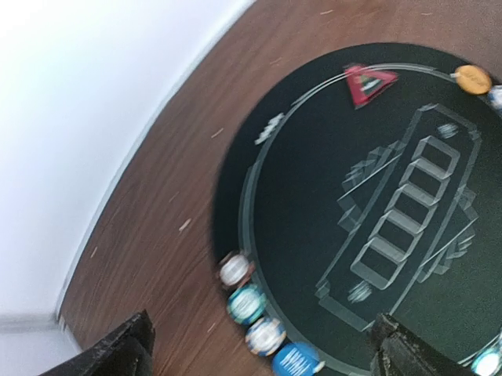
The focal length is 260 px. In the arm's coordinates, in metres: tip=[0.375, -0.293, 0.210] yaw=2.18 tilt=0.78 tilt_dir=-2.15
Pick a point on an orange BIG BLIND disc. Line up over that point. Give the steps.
Orange BIG BLIND disc: at (473, 78)
Spot straight below the gripper: (322, 292)
Error right in the image ≈ 0.239 m
Error up in the image ≈ 0.250 m
Image right, in the arm's axes = (cos(yaw), sin(yaw)) = (cos(2.18), sin(2.18)) = (-0.572, 0.820)
Image up, in the arm's axes = (-sin(yaw), cos(yaw)) = (-0.820, -0.572)
Move = error right * image right + error up * image up = 0.239 * (-0.572, 0.820) + 0.250 * (-0.820, -0.572) = (-0.342, 0.053) m
Target = tip + move = (0.375, -0.293) + (-0.342, 0.053) = (0.033, -0.240) m
Distance to move = sqrt((-0.342)^2 + 0.053^2) = 0.346 m
Lined up already (within 0.02 m)? 0.346 >= 0.02, so no
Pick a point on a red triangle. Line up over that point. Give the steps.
Red triangle: at (366, 82)
Spot straight below the gripper: (322, 292)
Error right in the image ≈ 0.081 m
Error up in the image ≈ 0.254 m
Image right, in the arm's axes = (cos(yaw), sin(yaw)) = (cos(2.18), sin(2.18)) = (-0.572, 0.820)
Image up, in the arm's axes = (-sin(yaw), cos(yaw)) = (-0.820, -0.572)
Move = error right * image right + error up * image up = 0.081 * (-0.572, 0.820) + 0.254 * (-0.820, -0.572) = (-0.255, -0.079) m
Target = tip + move = (0.375, -0.293) + (-0.255, -0.079) = (0.120, -0.372) m
Distance to move = sqrt((-0.255)^2 + (-0.079)^2) = 0.267 m
Lined up already (within 0.02 m)? 0.267 >= 0.02, so no
